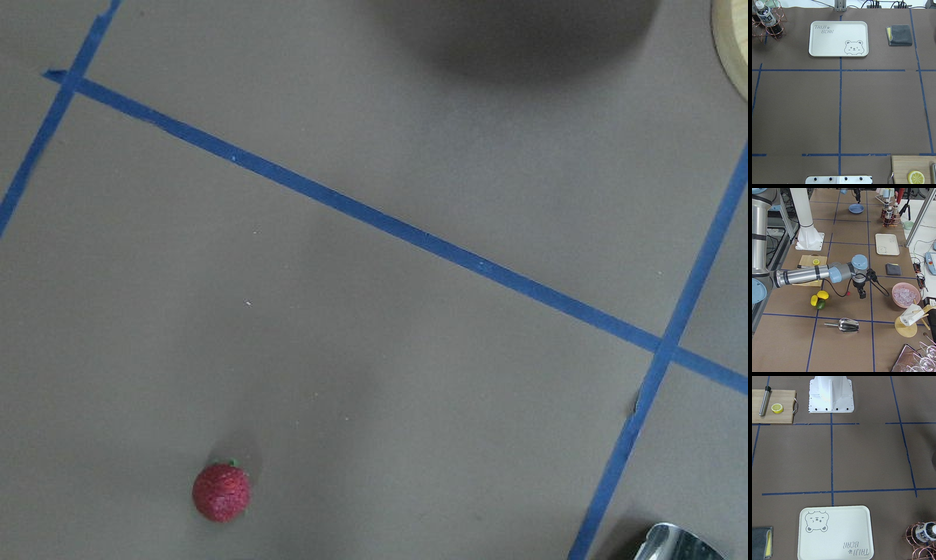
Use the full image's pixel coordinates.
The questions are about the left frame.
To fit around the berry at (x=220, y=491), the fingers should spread 32 mm.
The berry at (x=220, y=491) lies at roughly 293 mm from the camera.
